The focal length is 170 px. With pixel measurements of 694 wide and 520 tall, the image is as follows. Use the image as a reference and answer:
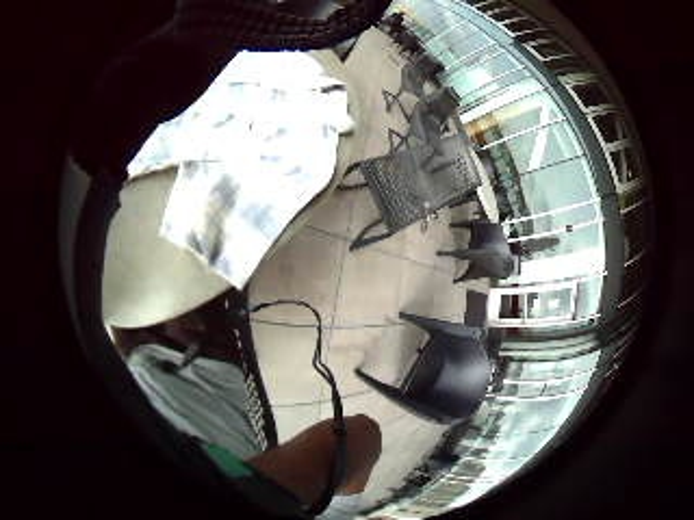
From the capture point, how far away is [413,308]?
129.4 cm

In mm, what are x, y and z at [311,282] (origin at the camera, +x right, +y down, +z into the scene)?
(-209, 246, 863)

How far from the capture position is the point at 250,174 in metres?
0.186

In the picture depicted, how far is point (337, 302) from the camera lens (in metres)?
0.934

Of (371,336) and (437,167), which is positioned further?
(371,336)

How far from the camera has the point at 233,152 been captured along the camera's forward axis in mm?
175

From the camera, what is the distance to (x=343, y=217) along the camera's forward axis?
1.008 m

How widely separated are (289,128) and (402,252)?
118.7 cm

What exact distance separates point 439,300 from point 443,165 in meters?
1.372

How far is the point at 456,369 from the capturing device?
31.49 inches

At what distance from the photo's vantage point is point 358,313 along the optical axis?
1008 millimetres

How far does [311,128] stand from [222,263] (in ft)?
0.781

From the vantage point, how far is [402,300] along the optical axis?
48.40 inches

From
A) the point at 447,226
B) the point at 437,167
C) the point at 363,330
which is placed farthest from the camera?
the point at 447,226

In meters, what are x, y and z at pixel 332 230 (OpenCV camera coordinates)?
(-0.101, -0.035, 0.960)

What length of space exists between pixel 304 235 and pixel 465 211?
219.5cm

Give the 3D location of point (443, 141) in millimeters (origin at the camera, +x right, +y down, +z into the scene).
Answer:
(456, -467, 683)

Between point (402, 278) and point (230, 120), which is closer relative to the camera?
point (230, 120)

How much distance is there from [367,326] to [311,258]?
0.604m

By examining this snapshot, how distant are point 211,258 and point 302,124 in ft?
0.776

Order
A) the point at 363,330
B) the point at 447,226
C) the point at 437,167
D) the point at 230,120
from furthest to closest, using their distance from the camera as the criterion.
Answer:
1. the point at 447,226
2. the point at 363,330
3. the point at 437,167
4. the point at 230,120

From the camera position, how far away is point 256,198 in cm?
18.9

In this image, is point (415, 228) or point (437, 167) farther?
point (415, 228)
